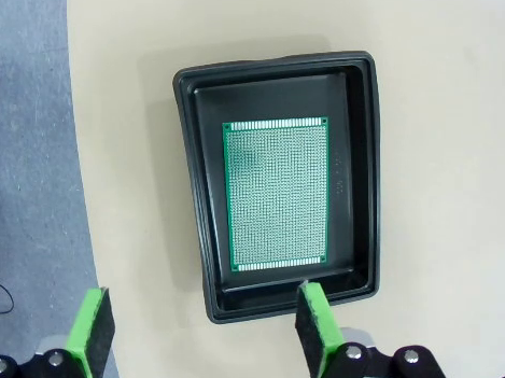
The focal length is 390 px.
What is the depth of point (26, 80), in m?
1.079
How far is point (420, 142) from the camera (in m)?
0.287
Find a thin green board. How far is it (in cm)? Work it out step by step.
Pixel: (275, 157)
Endpoints: (227, 197), (327, 191)
Span in the image = √((327 - 227)² + (197 - 191)²) = 100 px
Actual span ≈ 7.8 cm
Distance from the camera = focal length · actual span / span in the image = 390 · 7.8 / 100 = 30.4 cm
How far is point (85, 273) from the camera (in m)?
1.254
